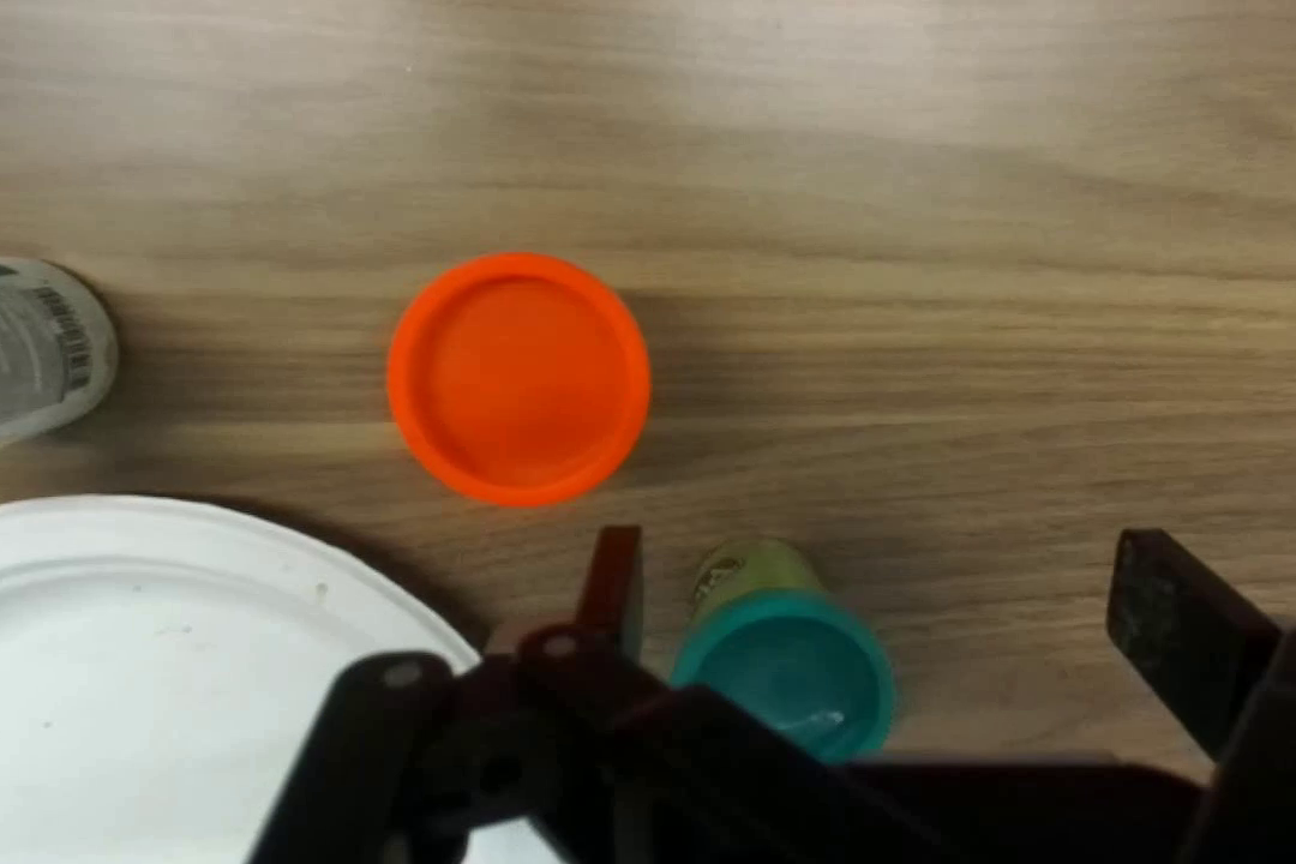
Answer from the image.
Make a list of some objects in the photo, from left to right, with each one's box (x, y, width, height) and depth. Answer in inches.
orange round lid: [388, 253, 262, 253], 6.9 in
teal lid container: [671, 538, 225, 225], 7.6 in

